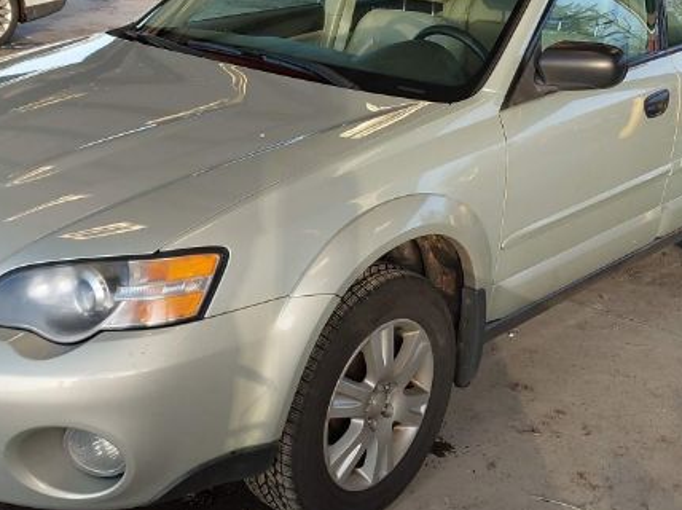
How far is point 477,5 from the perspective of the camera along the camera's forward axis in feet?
11.3

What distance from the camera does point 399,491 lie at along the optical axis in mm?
3026

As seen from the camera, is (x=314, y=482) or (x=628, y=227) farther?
(x=628, y=227)

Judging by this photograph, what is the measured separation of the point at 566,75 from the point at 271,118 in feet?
2.96

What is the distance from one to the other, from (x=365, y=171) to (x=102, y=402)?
2.92 ft

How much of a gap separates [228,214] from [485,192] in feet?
2.95

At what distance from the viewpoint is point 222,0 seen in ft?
13.1

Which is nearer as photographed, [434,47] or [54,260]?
[54,260]

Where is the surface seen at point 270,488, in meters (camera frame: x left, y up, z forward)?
(0.18, -0.59, 2.72)

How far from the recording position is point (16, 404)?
7.54ft

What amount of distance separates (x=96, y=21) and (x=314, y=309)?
9099 mm

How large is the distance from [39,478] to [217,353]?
509 millimetres

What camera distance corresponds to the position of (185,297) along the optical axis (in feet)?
7.76

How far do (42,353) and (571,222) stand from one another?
1.86 metres

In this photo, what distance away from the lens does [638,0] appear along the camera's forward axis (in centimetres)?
379

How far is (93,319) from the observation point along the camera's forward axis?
2352 mm

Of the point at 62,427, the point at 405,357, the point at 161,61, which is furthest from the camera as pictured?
the point at 161,61

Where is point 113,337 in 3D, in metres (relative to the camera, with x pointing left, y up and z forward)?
(0.50, -0.18, 2.33)

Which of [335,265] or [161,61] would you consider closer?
[335,265]

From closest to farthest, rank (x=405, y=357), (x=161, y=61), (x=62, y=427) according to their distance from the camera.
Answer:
1. (x=62, y=427)
2. (x=405, y=357)
3. (x=161, y=61)

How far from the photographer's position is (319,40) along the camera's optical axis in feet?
12.0

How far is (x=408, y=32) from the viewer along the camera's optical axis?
3512 mm

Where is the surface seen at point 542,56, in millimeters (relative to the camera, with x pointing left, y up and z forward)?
(-612, 603, 3179)
